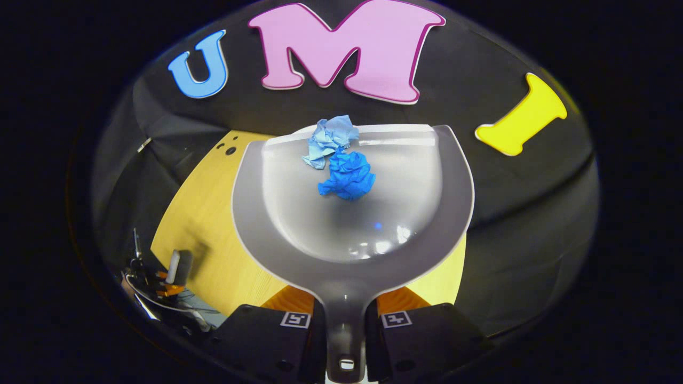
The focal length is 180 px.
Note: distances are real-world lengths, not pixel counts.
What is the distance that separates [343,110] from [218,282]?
24.51 inches

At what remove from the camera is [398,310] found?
73mm

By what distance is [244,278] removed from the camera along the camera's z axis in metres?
0.354

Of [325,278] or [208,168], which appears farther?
[208,168]

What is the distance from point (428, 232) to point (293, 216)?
0.124m

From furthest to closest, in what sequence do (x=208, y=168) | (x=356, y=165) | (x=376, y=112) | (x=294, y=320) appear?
(x=208, y=168), (x=376, y=112), (x=356, y=165), (x=294, y=320)

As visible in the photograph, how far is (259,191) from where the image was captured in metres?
0.163

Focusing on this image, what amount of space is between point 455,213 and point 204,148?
3.312 ft

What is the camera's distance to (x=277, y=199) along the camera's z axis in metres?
0.166

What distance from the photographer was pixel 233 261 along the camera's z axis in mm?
377

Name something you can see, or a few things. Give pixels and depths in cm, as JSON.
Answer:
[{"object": "dustpan", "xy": [351, 213], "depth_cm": 15.3}]

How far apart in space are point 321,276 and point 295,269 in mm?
21

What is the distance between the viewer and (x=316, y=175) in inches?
6.61

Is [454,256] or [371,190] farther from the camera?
[454,256]

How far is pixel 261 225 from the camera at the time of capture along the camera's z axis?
14.4 centimetres

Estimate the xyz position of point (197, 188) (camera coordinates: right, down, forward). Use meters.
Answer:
(-0.595, -0.039, 0.511)

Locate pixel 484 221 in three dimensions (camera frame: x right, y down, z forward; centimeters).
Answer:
(60.8, 12.0, 53.8)

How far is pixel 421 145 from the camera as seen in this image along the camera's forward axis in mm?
149
